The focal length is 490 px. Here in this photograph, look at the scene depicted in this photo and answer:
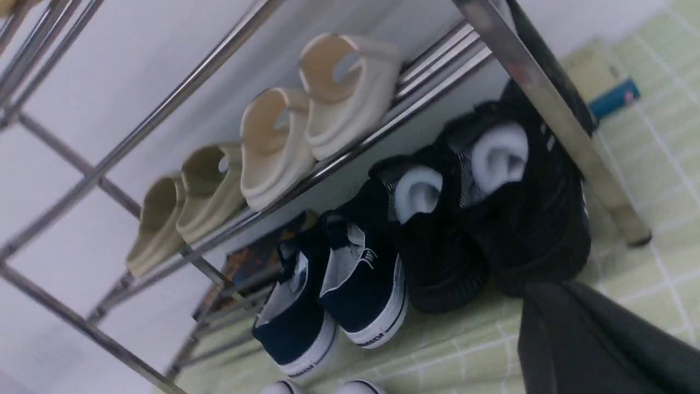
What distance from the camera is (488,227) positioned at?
0.411m

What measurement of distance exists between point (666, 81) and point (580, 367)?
22.78 inches

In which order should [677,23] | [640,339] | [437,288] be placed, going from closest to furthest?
1. [640,339]
2. [437,288]
3. [677,23]

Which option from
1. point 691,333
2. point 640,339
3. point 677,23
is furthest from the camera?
point 677,23

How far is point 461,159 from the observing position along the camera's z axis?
496mm

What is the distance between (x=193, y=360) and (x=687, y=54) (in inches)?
32.40

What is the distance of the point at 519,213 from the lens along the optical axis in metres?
0.399

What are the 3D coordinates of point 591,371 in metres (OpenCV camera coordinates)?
(0.035, 0.025, 0.073)

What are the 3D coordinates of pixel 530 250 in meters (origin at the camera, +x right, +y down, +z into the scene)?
(0.144, 0.039, 0.397)

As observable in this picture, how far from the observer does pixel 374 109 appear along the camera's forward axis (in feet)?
1.424

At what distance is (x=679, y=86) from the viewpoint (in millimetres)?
519

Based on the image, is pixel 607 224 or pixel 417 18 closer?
pixel 607 224

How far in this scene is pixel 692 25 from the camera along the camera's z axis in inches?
22.75

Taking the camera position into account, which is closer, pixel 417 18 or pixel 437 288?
pixel 437 288

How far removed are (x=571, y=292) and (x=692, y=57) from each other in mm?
565

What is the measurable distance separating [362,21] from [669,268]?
494mm

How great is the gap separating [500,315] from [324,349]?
18.4 centimetres

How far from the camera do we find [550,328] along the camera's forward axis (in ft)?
0.298

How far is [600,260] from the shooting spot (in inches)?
17.16

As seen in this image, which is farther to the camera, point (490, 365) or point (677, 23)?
point (677, 23)

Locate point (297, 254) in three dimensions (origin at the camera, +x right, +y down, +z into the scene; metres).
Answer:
(-0.063, 0.064, 0.594)

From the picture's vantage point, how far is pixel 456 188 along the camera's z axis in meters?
0.469

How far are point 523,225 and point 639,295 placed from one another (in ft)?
0.336
